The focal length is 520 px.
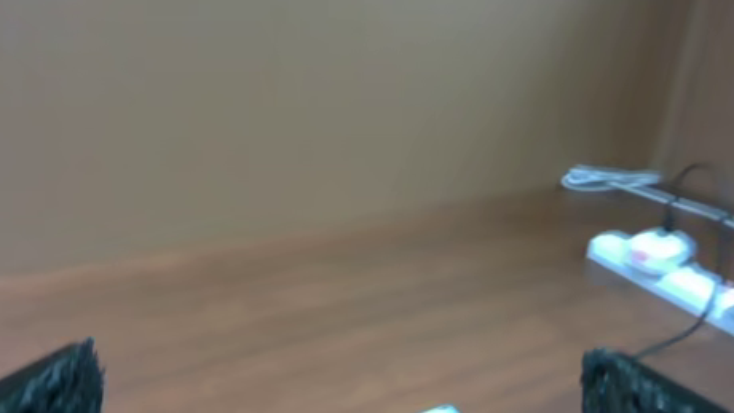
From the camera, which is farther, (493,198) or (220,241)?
(493,198)

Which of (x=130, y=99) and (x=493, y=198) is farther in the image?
(x=493, y=198)

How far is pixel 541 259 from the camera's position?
686 millimetres

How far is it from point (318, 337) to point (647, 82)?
2.695 feet

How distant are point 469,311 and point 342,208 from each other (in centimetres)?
26.1

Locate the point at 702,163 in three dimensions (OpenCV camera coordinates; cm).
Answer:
(61.2, -7.9, 95.1)

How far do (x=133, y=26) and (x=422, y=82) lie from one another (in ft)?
1.250

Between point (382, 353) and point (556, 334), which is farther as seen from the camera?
point (556, 334)

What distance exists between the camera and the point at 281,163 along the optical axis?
26.50 inches

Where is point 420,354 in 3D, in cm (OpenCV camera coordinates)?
(5.0, 13.8, 48.8)

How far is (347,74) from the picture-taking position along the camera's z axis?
672 mm

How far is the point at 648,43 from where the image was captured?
0.934 m

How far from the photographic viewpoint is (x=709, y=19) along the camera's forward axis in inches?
35.47

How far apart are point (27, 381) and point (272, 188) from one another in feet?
2.009

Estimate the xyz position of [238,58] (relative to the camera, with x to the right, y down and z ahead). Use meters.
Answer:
(-0.151, -0.174, 0.598)

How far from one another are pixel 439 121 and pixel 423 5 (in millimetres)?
170

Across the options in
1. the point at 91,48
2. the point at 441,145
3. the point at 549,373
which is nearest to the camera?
the point at 549,373

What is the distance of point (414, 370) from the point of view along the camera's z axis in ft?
1.529

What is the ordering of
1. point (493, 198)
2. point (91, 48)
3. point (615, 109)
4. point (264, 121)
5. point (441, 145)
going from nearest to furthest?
point (91, 48), point (264, 121), point (441, 145), point (493, 198), point (615, 109)

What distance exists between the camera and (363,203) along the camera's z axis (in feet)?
2.490

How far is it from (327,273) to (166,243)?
207 mm

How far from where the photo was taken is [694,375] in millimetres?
482

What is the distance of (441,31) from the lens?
717 millimetres
